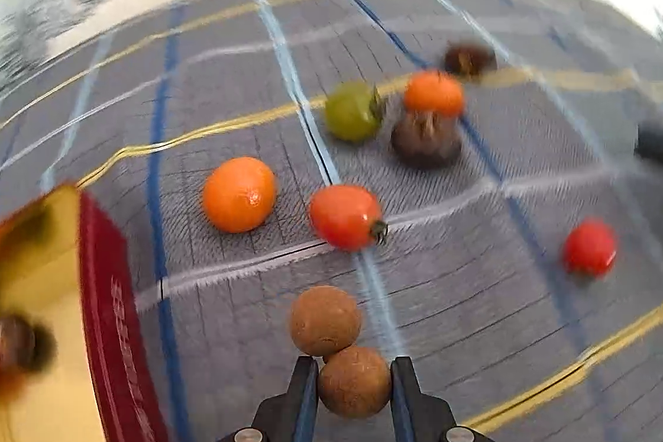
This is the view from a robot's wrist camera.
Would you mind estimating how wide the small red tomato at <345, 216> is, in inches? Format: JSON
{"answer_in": 1.3}
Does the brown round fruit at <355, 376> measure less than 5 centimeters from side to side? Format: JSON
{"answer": true}
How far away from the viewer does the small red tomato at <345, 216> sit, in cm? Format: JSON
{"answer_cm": 16.6}
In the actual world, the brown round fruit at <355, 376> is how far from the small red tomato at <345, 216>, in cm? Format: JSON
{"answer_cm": 8.5}
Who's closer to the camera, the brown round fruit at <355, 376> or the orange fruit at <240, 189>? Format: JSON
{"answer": "brown round fruit"}
